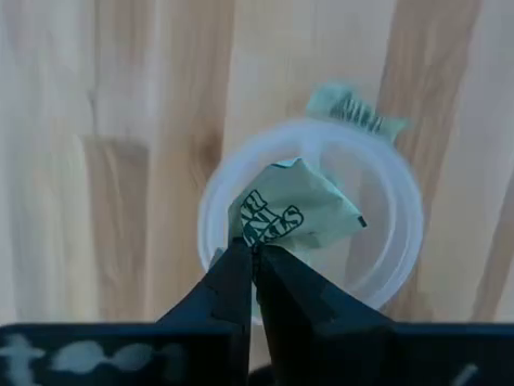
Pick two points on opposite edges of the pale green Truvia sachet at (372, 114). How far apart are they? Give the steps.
Real size ≈ 5.9 cm
Edges: (313, 95), (407, 125)
Size in the image = √((407 - 313)² + (125 - 95)²) = 99 px
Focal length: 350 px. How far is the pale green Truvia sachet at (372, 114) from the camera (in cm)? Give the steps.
Depth = focal length × real size / size in the image = 350 × 5.9 / 99 = 20.9 cm
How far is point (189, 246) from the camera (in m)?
0.226
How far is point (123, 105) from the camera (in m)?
0.206
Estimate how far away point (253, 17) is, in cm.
19.4
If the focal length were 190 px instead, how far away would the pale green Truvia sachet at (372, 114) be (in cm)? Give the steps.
Depth = focal length × real size / size in the image = 190 × 5.9 / 99 = 11.3 cm
